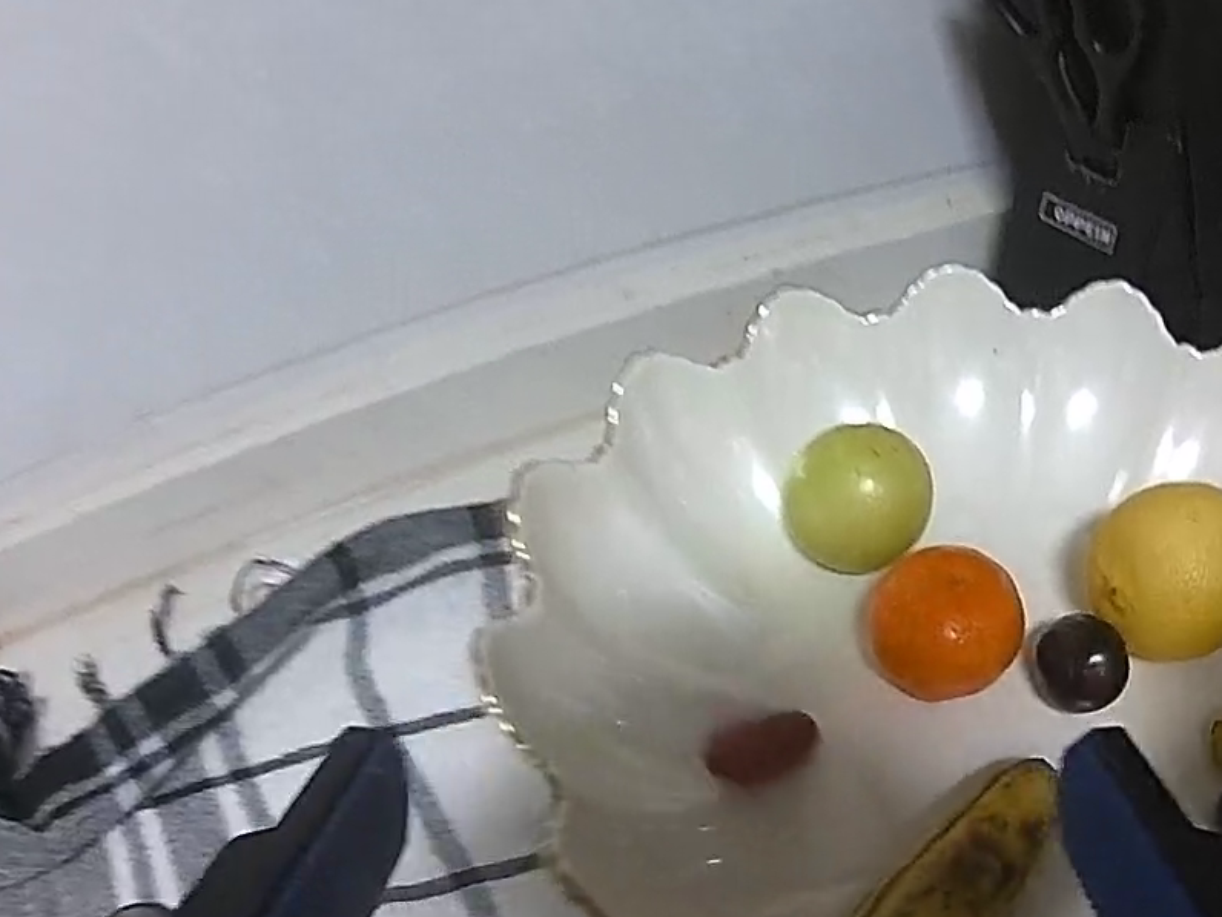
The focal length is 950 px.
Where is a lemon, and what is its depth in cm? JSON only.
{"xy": [1179, 572], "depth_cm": 24.7}
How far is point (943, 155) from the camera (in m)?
0.429
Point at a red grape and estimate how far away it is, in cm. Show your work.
Location: (760, 748)
Endpoints: (705, 760), (818, 742)
Span in the image = √((818 - 705)² + (760 - 742)²) = 114 px
True span ≈ 3.1 cm
Depth = focal length · true span / span in the image = 950 · 3.1 / 114 = 25.8 cm
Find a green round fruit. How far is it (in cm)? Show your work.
Location: (857, 498)
Endpoints: (801, 554), (913, 442)
Span in the image = √((913 - 801)² + (554 - 442)²) = 158 px
True span ≈ 5.0 cm
Depth = focal length · true span / span in the image = 950 · 5.0 / 158 = 30.1 cm
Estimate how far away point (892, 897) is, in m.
0.191
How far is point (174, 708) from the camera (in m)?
0.273
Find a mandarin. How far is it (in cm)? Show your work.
Location: (944, 621)
Endpoints: (888, 680), (1000, 567)
Span in the image = √((1000 - 888)² + (680 - 567)²) = 159 px
True span ≈ 4.5 cm
Depth = focal length · true span / span in the image = 950 · 4.5 / 159 = 26.9 cm
